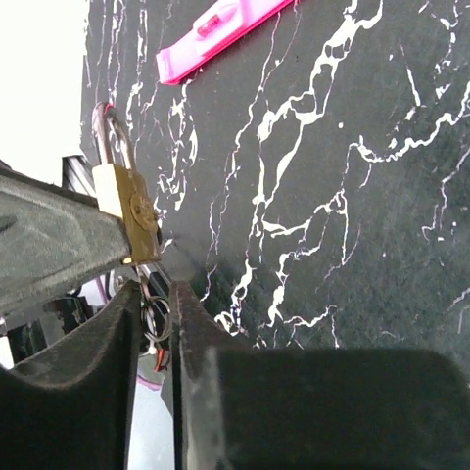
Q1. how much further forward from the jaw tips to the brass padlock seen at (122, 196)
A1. roughly 0.011 meters

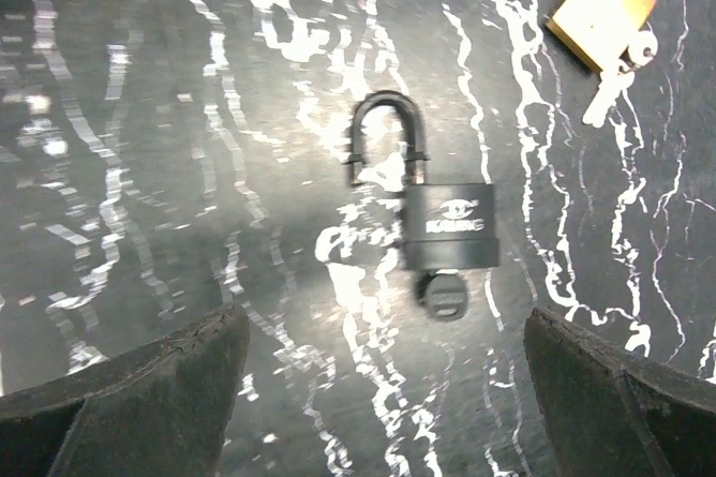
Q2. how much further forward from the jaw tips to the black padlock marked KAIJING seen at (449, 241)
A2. roughly 0.090 meters

